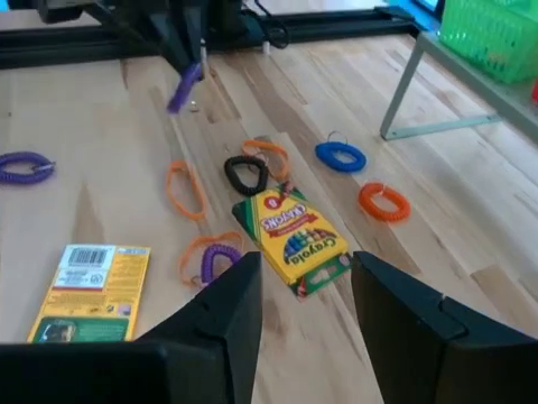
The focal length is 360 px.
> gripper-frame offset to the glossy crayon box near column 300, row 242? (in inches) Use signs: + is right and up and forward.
0.3, -4.0, 8.2
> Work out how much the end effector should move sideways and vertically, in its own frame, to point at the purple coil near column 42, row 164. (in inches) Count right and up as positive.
-10.2, -1.6
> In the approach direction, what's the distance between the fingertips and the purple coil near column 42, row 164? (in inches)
10.5
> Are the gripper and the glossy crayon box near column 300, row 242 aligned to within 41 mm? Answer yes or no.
no
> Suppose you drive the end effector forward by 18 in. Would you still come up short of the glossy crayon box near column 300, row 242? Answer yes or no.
no
